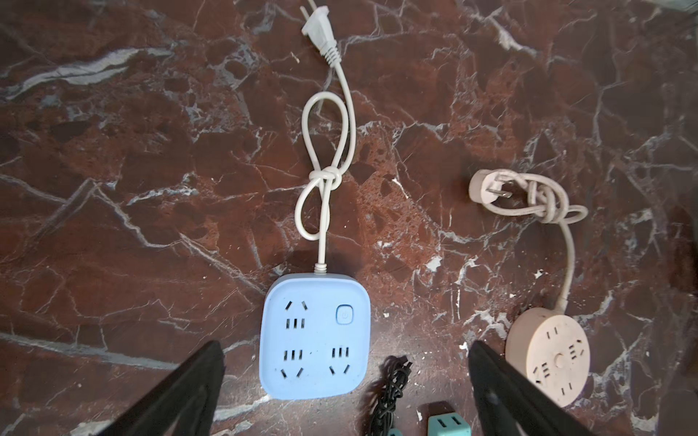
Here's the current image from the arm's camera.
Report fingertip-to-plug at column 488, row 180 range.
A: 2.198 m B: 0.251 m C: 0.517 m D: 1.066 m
B

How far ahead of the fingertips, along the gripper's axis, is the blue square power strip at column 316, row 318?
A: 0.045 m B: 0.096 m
B

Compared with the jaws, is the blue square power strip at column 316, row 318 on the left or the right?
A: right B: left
B

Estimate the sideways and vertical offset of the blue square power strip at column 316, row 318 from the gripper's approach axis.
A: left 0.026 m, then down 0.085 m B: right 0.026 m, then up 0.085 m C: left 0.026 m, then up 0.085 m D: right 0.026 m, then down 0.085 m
A

